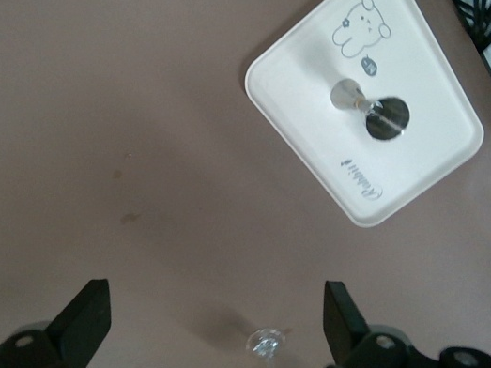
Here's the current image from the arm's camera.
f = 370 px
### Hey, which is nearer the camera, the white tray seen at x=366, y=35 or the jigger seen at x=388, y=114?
the jigger

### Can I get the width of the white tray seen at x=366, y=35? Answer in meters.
0.22 meters

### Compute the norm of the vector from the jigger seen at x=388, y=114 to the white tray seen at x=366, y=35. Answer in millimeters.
140 millimeters

